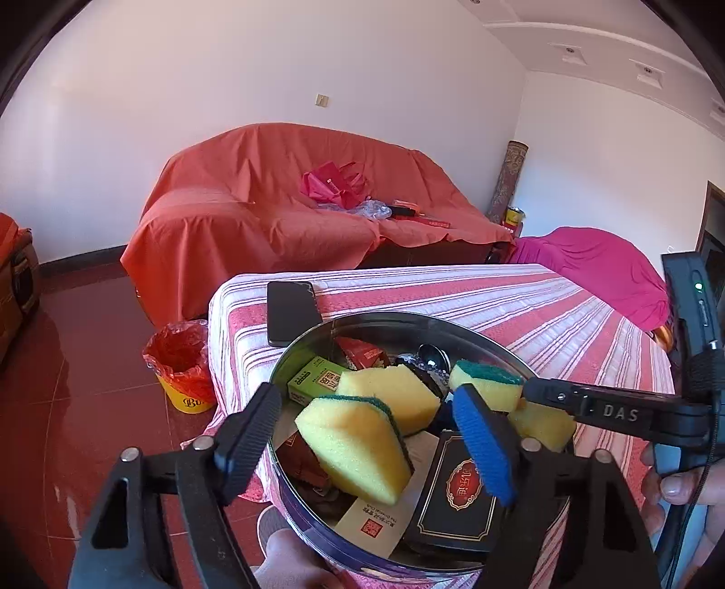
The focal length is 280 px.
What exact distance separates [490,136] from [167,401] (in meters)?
3.615

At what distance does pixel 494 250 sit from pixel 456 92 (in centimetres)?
174.7

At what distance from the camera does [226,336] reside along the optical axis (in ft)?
1.224

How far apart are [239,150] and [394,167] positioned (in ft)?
3.394

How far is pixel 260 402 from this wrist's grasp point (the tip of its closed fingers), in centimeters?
5.2

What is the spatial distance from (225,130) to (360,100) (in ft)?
3.318

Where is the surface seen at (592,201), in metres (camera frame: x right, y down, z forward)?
(2.539, -1.247, 2.159)

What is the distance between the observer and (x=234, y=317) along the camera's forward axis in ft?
1.160

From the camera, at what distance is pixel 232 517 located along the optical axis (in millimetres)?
453

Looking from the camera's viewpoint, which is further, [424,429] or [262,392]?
[424,429]

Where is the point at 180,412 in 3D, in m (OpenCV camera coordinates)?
(-0.528, 0.285, 0.632)

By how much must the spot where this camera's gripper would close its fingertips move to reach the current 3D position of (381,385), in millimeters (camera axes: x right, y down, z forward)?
(13, 20, 76)

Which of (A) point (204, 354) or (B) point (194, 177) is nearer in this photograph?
(A) point (204, 354)

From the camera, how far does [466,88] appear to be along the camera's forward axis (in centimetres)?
201.1

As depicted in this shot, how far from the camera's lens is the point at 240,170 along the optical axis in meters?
1.154

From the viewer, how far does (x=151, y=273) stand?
66.7 cm

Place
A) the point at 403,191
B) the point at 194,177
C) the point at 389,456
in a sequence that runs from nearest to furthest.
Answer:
the point at 389,456, the point at 194,177, the point at 403,191

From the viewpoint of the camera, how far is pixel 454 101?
2046 mm

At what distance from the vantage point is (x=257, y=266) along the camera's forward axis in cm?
86.8

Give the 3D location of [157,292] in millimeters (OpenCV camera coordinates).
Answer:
(-663, -65, 709)

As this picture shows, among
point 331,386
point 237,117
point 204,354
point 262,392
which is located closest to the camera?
point 262,392

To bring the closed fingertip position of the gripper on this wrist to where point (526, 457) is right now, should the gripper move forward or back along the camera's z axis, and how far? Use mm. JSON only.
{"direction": "back", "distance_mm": 64}

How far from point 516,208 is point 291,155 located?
2953 mm

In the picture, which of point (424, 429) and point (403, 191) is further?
point (403, 191)

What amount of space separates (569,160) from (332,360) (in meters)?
3.641

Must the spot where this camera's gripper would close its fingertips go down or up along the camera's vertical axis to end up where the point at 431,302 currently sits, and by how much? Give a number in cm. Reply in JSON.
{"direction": "up", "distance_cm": 5.4}

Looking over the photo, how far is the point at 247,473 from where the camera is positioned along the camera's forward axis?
0.075 meters
